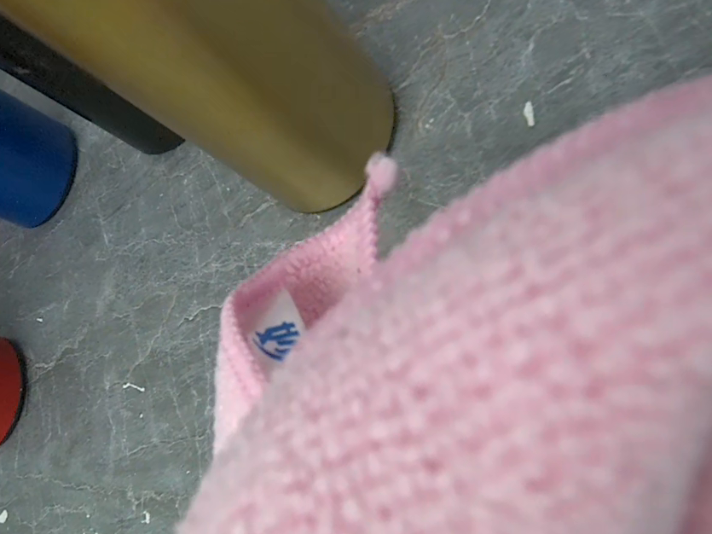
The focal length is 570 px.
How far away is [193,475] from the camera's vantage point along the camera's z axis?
0.239 m

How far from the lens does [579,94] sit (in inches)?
8.17

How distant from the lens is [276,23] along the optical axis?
0.557 feet

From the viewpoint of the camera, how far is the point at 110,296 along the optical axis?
0.292 m

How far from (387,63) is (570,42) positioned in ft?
0.230

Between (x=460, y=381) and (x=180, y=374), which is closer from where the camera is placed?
(x=460, y=381)

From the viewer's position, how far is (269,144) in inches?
7.64

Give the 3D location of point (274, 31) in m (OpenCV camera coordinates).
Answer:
(-0.025, -0.062, 0.170)

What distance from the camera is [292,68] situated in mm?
180

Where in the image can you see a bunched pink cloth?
(562,433)

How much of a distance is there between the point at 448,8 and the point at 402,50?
0.022 m

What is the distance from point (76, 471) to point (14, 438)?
58mm

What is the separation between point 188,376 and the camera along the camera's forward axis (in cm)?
25.5

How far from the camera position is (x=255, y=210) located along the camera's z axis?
260 millimetres

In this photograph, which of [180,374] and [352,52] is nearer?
[352,52]

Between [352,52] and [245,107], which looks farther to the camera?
[352,52]

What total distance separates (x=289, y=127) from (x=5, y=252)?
256 millimetres

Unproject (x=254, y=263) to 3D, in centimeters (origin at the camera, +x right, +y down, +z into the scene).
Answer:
(-4.6, -0.1, 25.3)
